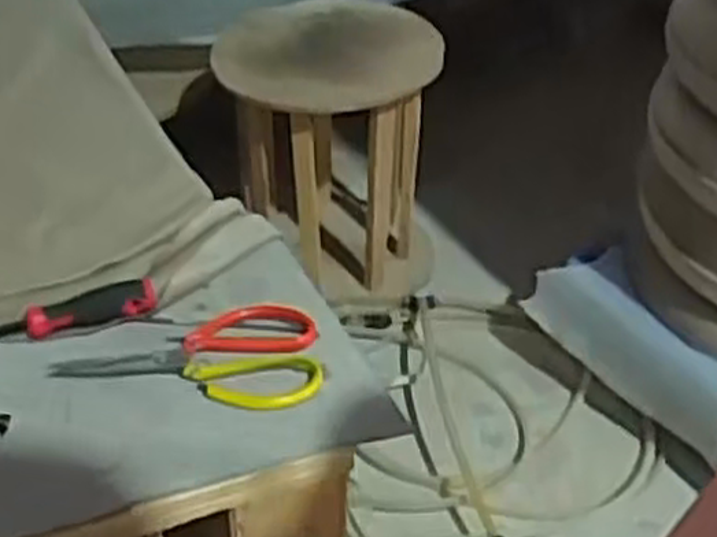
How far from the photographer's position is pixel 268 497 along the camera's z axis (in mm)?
690

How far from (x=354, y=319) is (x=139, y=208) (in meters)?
0.593

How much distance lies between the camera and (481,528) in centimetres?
120.3

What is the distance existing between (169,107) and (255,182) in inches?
8.70

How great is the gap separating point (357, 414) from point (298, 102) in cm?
65.1

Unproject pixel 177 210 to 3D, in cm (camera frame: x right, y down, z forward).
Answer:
(-16.4, -5.3, 91.3)

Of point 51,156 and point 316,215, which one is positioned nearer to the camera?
point 51,156

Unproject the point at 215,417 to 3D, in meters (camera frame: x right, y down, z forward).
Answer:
(-0.100, 0.105, 0.708)

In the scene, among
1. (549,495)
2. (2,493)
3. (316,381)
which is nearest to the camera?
(2,493)

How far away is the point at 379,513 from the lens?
1222 millimetres

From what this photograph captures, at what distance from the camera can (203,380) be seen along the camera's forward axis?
743 mm

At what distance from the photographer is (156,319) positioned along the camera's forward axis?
0.800 metres

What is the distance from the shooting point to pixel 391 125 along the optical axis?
52.44 inches

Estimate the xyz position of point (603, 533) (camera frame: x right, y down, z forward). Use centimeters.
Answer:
(27.7, 30.5, 121.4)

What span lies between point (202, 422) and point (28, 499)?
0.130 meters

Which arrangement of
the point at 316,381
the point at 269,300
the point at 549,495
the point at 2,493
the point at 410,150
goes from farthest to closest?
the point at 410,150
the point at 549,495
the point at 269,300
the point at 316,381
the point at 2,493

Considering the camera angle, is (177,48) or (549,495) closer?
(549,495)

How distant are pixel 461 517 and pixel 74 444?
63.0 centimetres

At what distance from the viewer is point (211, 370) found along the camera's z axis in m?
0.749

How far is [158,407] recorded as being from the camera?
715mm

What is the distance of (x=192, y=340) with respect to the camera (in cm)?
77.2

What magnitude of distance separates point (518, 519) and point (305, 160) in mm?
594

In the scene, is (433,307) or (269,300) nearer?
(269,300)
